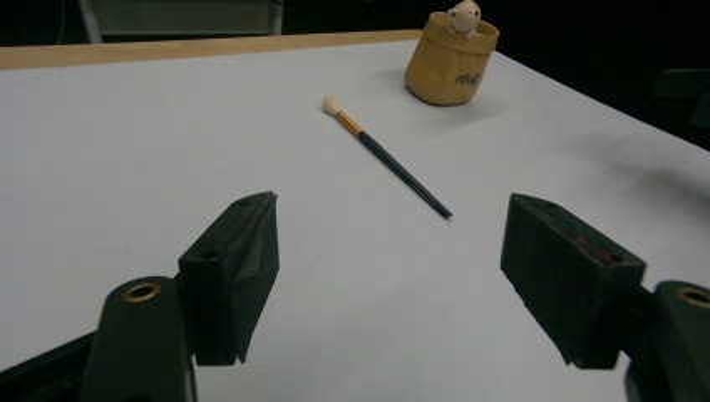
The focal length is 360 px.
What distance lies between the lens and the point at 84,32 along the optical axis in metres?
1.361

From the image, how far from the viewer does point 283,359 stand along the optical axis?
0.160 m

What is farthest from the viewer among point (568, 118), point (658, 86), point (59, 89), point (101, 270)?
point (568, 118)

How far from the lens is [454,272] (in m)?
0.220

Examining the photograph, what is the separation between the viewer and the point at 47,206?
7.70 inches

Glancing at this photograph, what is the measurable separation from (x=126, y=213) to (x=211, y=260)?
171 millimetres

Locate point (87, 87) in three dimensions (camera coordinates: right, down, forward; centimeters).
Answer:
(-21.5, -9.1, 29.0)

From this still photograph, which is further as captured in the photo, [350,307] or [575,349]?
[350,307]

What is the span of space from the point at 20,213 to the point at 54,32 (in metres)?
1.782

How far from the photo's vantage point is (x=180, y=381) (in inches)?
1.88

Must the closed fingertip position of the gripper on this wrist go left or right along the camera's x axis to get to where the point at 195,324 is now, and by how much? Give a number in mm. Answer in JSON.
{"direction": "left", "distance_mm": 41}

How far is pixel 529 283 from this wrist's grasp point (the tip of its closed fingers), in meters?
0.043

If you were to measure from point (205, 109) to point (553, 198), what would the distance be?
0.989 feet

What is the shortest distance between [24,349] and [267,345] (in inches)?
3.70

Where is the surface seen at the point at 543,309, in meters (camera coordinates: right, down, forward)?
(0.045, 0.026, 0.085)

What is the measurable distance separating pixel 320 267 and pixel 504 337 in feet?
0.346

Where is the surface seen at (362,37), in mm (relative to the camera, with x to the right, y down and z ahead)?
(15, -269, 597)

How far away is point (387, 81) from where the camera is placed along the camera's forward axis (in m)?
0.423

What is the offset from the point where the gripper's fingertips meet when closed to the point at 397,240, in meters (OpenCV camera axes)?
(0.017, 0.019, 0.118)

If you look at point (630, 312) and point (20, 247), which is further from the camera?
point (20, 247)

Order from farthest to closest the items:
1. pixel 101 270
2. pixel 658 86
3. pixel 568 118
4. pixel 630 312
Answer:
1. pixel 568 118
2. pixel 658 86
3. pixel 101 270
4. pixel 630 312

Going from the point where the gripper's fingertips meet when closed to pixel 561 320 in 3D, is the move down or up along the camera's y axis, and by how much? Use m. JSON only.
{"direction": "down", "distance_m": 0.020}

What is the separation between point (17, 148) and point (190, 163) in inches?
3.98

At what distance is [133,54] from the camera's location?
39.0cm

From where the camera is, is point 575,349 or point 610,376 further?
point 610,376

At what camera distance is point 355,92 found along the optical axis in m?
0.381

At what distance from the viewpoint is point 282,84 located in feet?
1.191
